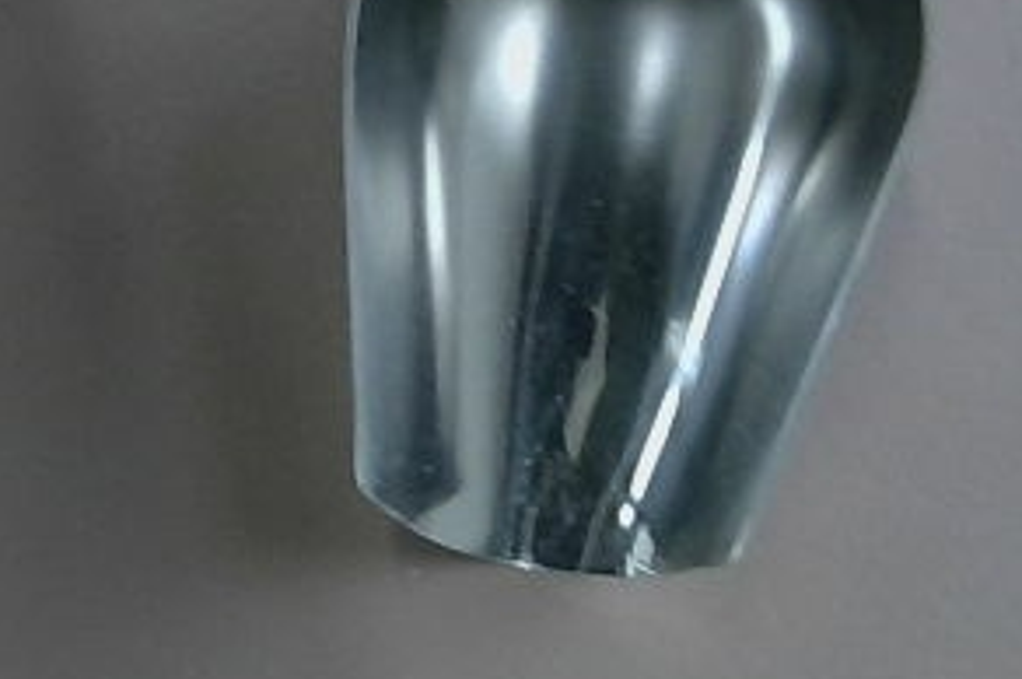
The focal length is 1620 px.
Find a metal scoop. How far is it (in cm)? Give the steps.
Pixel: (638, 29)
Edges: (358, 8), (918, 8)
Apparent span = 918 − 358 = 560 px
True span ≈ 9.4 cm
Depth = focal length × true span / apparent span = 1620 × 9.4 / 560 = 27.2 cm
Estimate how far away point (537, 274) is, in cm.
28.7
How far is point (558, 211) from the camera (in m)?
0.29
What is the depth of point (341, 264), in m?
0.32
